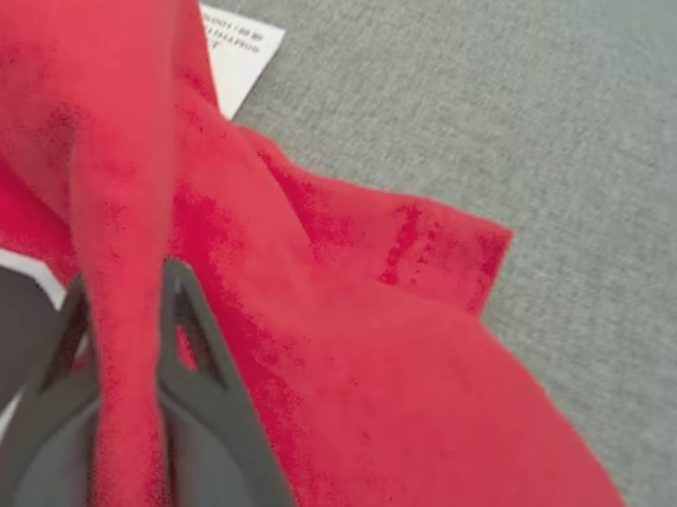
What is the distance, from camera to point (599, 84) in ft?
0.691

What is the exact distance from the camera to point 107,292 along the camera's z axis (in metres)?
0.083

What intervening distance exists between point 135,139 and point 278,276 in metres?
0.033

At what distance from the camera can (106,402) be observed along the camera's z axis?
7.4cm

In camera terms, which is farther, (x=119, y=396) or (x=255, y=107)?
(x=255, y=107)

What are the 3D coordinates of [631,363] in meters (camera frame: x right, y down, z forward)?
(0.053, 0.021, 0.159)

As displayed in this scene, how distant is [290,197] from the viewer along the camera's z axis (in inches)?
5.36

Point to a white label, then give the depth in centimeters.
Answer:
(242, 54), 16.5 centimeters

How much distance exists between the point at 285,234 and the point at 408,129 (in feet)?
0.210

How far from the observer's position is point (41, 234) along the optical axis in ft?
0.347

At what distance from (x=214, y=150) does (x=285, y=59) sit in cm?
6.5

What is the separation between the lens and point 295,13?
0.184 meters

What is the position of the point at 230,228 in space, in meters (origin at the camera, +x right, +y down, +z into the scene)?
(-0.016, -0.004, 0.112)

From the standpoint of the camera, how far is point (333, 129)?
16.5cm

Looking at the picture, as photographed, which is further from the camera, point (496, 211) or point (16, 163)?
point (496, 211)

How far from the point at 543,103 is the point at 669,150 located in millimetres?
32

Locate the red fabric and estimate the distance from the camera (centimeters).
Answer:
(128,458), 7.2 centimeters

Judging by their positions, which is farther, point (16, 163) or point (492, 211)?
point (492, 211)

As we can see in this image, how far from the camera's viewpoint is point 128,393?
0.075 meters
